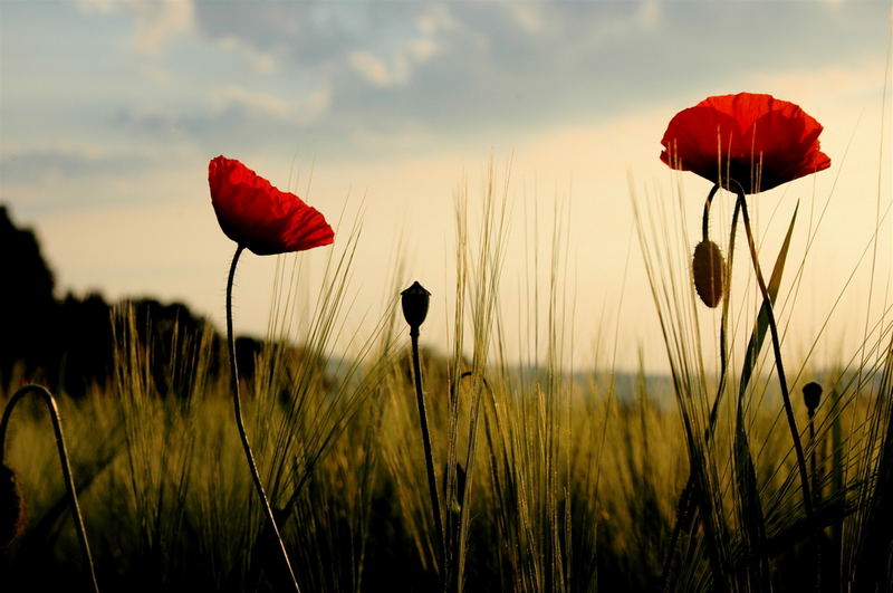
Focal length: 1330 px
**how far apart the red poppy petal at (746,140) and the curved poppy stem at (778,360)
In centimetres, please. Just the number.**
8.9

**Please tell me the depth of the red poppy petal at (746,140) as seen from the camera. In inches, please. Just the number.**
19.7

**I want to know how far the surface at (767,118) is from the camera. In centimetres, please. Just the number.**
50.2

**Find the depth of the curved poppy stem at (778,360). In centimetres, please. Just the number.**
46.6

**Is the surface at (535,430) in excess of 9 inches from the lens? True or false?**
True.

